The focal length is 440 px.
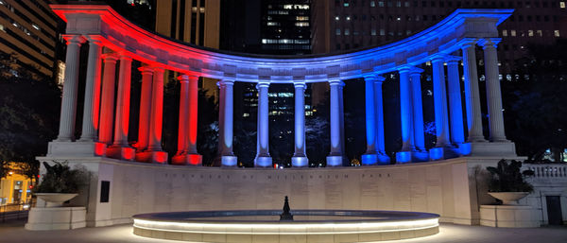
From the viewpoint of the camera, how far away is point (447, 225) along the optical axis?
39531 millimetres

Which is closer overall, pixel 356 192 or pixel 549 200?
pixel 549 200

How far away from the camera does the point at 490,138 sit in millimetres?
42719

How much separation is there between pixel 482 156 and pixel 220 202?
29.8 m

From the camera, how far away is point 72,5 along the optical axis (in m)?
41.8

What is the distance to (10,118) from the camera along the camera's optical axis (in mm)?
46125

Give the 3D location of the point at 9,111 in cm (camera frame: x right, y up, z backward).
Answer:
(-2837, 108, -4556)

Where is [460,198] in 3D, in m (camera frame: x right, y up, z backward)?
(16.61, -7.17, -41.19)

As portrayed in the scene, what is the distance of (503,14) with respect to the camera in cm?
4388

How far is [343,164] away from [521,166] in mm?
22589

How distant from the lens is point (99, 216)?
39.3m

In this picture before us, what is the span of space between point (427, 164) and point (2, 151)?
4557cm

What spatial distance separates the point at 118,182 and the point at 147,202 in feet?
17.6

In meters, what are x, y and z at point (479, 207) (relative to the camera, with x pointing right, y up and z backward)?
(17.64, -7.74, -39.53)

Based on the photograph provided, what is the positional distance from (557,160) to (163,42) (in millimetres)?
56420

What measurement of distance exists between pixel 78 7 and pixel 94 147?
1359 cm

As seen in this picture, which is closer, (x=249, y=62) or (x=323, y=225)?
(x=323, y=225)

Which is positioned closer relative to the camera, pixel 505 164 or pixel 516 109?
pixel 505 164

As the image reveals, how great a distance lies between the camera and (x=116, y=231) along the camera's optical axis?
1378 inches

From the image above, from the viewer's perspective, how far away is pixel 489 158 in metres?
39.8

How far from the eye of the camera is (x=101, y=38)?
42938mm

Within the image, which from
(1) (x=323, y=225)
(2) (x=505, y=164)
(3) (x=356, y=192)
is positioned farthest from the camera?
(3) (x=356, y=192)

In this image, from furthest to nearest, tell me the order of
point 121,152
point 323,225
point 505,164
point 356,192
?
point 356,192 > point 121,152 > point 505,164 > point 323,225
